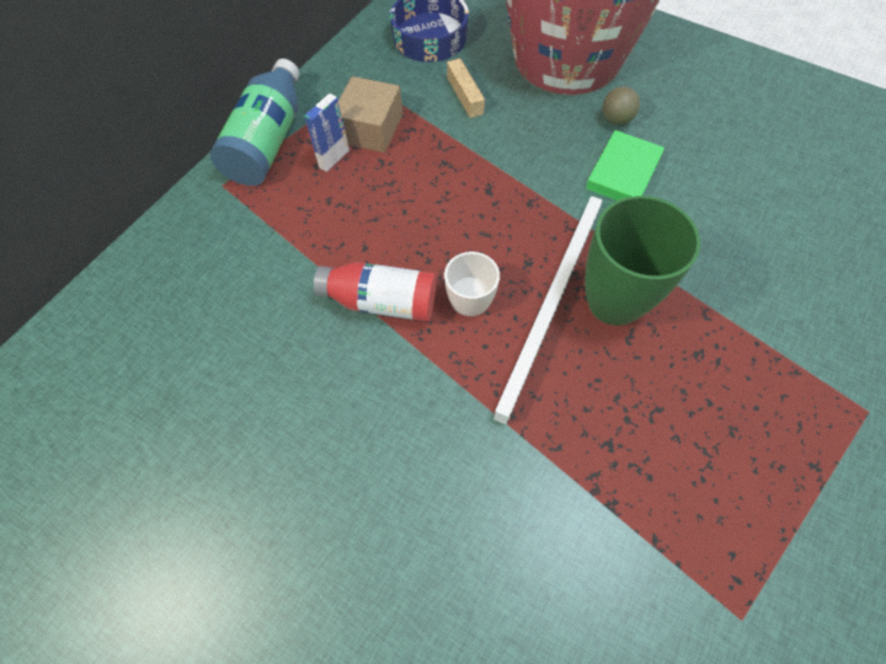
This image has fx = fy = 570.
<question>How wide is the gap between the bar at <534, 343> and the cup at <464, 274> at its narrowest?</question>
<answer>4.7 cm.</answer>
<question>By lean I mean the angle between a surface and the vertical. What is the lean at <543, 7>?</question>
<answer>8 deg.</answer>
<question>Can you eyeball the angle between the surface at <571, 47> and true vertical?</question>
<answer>11 deg.</answer>
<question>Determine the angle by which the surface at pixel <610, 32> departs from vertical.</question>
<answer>10 deg.</answer>
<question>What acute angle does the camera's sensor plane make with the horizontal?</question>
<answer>27 deg.</answer>
